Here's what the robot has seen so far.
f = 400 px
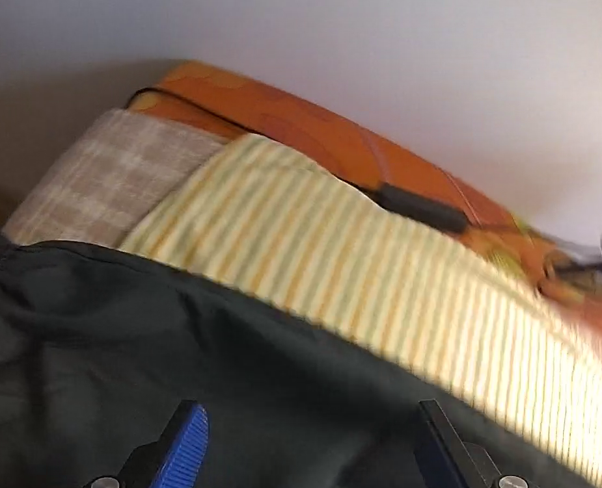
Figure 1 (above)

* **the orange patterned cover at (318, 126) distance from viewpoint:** 27.9 centimetres
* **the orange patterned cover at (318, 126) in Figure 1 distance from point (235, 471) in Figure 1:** 22.8 centimetres
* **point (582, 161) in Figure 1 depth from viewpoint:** 26.0 centimetres
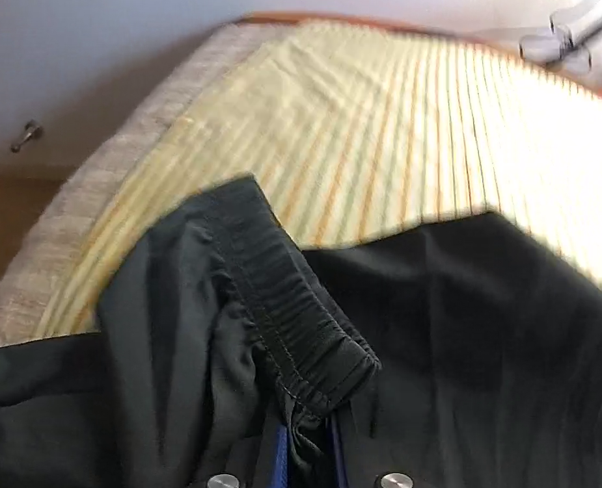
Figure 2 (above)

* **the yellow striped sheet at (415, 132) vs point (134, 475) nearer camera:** point (134, 475)
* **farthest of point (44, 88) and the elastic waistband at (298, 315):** point (44, 88)
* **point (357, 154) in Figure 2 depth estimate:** 20.5 centimetres
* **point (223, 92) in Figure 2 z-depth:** 25.2 centimetres
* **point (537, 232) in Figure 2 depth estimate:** 17.2 centimetres
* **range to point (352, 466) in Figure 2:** 7.7 centimetres
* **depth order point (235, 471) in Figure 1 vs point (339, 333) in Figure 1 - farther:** point (339, 333) in Figure 1
